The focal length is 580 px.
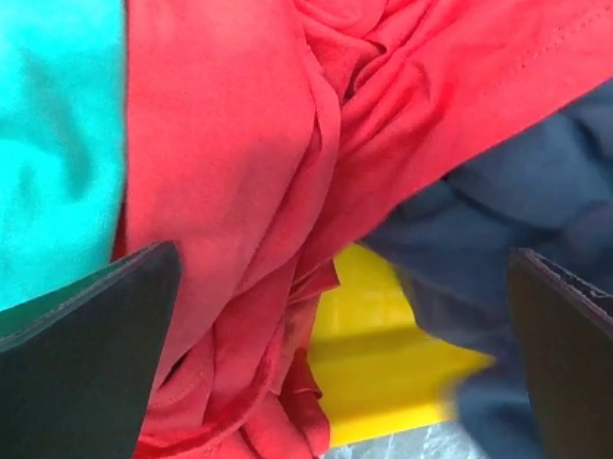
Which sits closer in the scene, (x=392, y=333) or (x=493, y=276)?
(x=493, y=276)

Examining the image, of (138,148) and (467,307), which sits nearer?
(138,148)

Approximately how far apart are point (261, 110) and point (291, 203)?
0.033 meters

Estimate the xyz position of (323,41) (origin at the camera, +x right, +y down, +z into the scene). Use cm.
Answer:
(0.5, -6.0, 17.9)

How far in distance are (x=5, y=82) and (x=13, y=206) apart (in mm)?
28

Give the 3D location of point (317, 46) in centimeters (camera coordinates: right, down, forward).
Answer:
(0.4, -5.8, 18.0)

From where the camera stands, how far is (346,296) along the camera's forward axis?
30.0cm

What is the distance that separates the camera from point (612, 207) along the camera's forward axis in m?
0.171

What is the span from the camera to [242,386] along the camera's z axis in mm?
210

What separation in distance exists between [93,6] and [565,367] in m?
0.129

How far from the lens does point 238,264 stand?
0.564 feet

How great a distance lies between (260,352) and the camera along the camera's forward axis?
20.8 centimetres

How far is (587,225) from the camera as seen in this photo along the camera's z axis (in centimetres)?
17.4

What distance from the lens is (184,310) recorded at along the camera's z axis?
169 mm

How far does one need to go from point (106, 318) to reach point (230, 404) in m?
0.108

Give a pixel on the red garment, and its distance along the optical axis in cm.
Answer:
(232, 128), 15.1 cm

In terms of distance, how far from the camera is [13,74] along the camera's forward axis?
0.430 feet

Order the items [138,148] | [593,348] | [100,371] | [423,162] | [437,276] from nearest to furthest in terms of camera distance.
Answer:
1. [593,348]
2. [100,371]
3. [138,148]
4. [423,162]
5. [437,276]
